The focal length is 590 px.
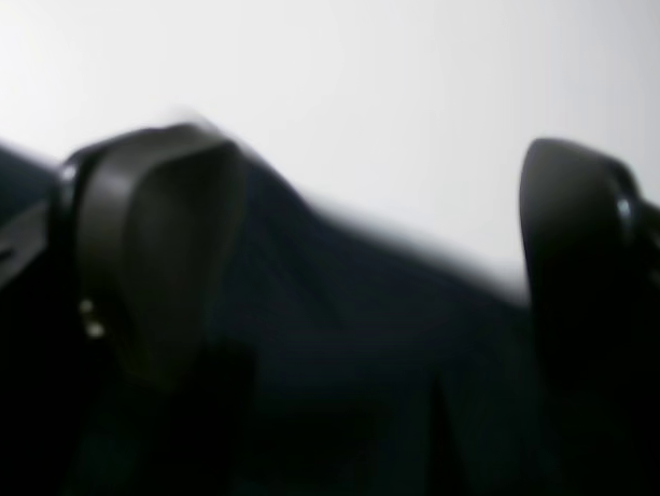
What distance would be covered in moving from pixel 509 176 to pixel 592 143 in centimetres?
6.2

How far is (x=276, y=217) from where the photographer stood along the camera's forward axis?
0.713 feet

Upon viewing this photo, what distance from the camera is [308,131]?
28.0 centimetres

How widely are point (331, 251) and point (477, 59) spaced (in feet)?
0.574

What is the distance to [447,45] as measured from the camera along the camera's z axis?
32.6 centimetres

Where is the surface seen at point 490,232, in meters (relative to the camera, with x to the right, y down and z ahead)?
(0.077, -0.008, 0.278)

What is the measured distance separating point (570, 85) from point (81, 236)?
32.4 centimetres

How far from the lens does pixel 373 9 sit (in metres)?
0.323

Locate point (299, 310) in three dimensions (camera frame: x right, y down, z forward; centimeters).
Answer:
(-1.0, 2.1, 20.5)

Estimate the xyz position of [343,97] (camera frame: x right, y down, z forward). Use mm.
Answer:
(7, -76, 293)

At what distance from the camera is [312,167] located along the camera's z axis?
10.69 inches

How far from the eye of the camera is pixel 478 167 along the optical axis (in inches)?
11.54

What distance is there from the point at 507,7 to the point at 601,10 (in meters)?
0.072

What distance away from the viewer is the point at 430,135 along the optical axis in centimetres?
29.5

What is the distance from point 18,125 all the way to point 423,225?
0.179 m

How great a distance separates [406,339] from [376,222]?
2.88 inches

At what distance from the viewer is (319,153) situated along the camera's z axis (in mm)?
276

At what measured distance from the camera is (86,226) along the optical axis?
0.245 feet
